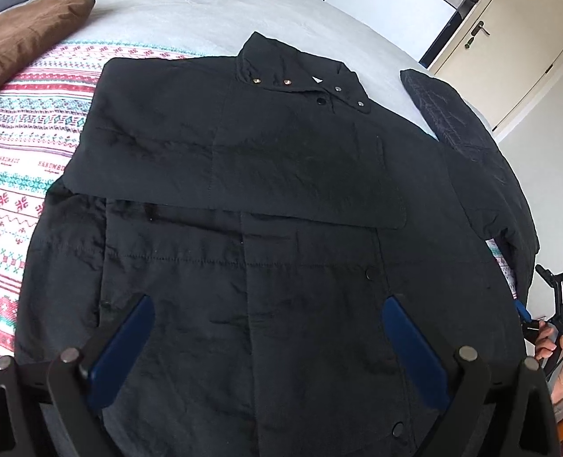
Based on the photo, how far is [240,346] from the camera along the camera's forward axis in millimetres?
185

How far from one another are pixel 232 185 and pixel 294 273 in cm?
9.3

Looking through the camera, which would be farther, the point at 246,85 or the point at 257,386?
the point at 246,85

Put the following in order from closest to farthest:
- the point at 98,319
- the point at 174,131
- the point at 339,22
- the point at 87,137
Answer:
the point at 98,319 → the point at 87,137 → the point at 174,131 → the point at 339,22

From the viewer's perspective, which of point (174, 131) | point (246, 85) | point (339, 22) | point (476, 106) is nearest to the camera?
point (174, 131)

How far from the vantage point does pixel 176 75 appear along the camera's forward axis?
27.8 cm

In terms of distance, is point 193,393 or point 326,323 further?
point 326,323

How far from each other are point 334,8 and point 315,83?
1.065m

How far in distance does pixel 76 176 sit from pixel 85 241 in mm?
58

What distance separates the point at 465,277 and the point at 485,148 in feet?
1.425

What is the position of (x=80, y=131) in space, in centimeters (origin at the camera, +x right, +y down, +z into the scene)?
(-22.4, -10.8, 23.1)

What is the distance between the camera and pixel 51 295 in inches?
5.55

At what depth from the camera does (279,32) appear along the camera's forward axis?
54.5 centimetres

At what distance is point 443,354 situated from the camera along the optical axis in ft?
0.219

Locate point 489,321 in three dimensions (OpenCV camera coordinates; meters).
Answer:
(0.315, 0.141, 0.306)

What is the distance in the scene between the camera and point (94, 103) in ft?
0.696

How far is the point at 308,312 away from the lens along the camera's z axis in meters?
0.217

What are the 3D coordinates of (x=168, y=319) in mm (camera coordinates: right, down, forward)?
(-79, 65, 173)

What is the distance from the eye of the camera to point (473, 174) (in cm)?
47.0

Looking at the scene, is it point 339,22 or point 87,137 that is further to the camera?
point 339,22

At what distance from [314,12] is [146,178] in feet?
3.345

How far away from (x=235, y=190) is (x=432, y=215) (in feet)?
0.923

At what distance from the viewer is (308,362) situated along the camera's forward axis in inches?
7.81
